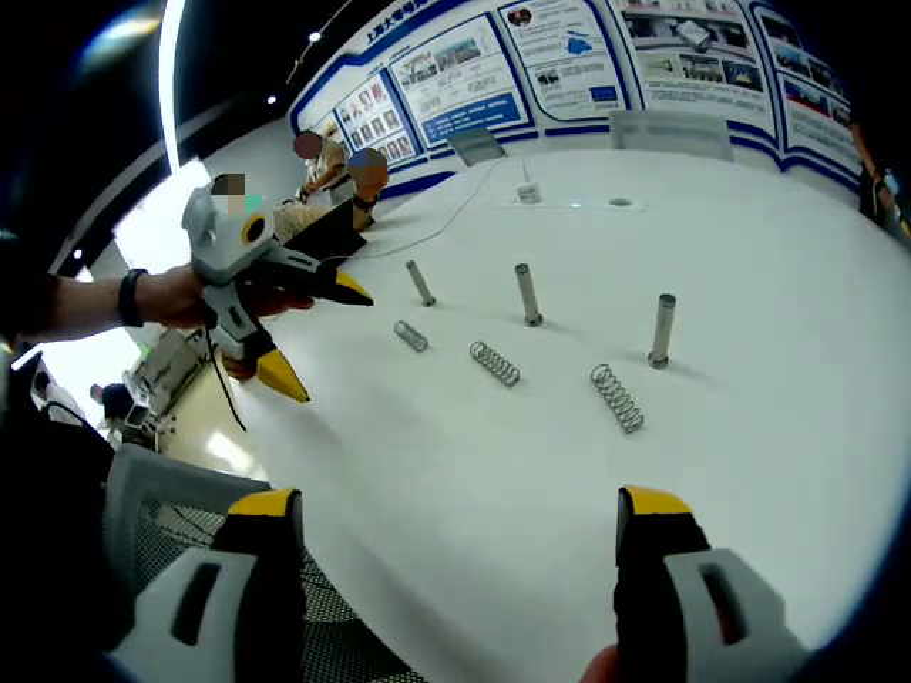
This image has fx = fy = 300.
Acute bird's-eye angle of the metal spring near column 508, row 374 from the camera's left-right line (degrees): 61 deg
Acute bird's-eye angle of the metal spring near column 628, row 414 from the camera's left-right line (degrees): 84 deg
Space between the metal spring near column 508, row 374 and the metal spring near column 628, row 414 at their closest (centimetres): 5 centimeters
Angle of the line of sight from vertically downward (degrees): 52 deg
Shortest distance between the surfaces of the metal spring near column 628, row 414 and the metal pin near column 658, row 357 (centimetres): 3 centimeters
